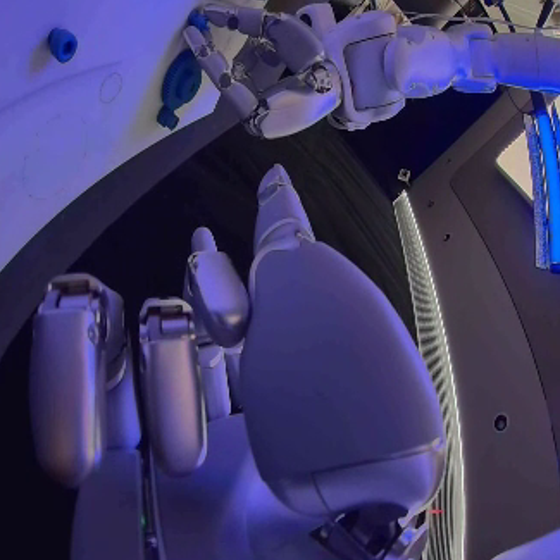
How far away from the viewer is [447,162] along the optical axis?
2430mm

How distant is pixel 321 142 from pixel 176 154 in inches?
65.56

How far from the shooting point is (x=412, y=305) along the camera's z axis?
6.790ft

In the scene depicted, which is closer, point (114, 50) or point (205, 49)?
point (114, 50)

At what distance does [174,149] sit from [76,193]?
0.208 m

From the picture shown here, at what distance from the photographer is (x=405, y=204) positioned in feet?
8.761

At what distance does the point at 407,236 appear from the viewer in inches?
96.55

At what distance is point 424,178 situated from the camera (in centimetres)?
261.5

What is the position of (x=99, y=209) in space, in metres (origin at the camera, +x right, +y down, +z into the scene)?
(-0.220, -0.069, 0.225)

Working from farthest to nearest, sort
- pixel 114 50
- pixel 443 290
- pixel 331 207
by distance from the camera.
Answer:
pixel 443 290 > pixel 331 207 > pixel 114 50

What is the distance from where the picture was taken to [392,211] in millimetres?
2668

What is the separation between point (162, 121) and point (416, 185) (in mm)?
3232

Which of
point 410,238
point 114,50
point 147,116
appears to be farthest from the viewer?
point 410,238

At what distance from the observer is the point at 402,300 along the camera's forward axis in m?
1.886

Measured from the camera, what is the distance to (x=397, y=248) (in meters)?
2.270

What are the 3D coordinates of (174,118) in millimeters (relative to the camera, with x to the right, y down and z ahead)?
(-123, -153, 230)

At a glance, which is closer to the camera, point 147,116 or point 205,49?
point 205,49

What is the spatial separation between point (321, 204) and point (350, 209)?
431mm

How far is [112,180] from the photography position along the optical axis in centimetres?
22.5

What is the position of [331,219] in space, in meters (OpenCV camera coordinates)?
(0.324, -0.300, 1.409)

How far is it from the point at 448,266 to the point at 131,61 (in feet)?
8.397

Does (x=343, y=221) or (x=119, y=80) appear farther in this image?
(x=343, y=221)

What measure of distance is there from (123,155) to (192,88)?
0.099 metres
